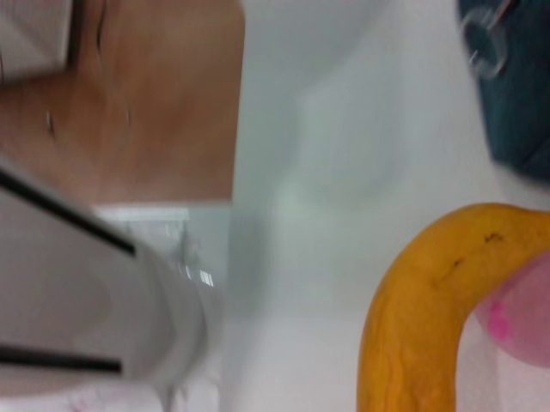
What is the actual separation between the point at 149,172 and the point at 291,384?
1029 millimetres

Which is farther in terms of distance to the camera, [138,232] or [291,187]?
[138,232]

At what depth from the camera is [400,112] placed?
0.333 meters

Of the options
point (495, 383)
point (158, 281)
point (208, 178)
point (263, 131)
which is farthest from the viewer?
point (208, 178)

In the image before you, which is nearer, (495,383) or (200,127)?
(495,383)

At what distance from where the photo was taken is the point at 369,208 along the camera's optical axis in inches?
12.61

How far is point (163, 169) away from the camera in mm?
1256

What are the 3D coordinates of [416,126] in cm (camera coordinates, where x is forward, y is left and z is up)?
(32.8, -8.5, 5.1)

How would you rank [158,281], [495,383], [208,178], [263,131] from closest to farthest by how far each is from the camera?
[495,383] → [263,131] → [158,281] → [208,178]

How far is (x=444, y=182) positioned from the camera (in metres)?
0.314

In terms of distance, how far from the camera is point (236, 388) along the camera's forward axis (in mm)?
307

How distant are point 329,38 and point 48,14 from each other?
129.0 cm

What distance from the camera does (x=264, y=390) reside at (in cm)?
30.3

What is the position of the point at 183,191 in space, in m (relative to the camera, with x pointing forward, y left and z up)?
(1.229, 0.230, 0.037)

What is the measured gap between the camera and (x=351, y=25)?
1.175ft

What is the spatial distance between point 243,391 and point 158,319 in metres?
0.437

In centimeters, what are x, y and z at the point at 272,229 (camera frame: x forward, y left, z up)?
(33.0, 0.5, -1.4)

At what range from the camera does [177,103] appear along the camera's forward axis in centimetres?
130.3

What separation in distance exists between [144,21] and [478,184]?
1.280 meters

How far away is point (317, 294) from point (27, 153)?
125.7 cm

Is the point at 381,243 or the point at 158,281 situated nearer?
the point at 381,243

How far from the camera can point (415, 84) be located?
1.104 feet

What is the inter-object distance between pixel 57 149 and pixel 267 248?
116.8 cm
